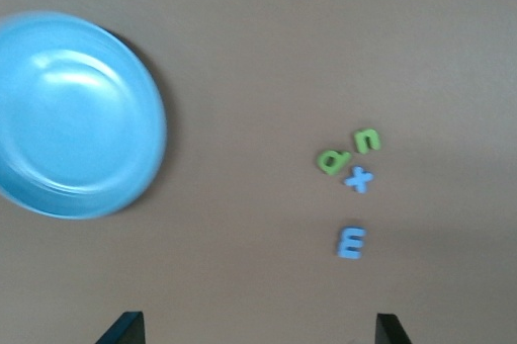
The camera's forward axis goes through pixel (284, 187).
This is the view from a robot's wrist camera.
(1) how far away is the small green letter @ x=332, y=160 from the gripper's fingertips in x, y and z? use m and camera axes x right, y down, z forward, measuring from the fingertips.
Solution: [0.063, -0.092, 0.265]
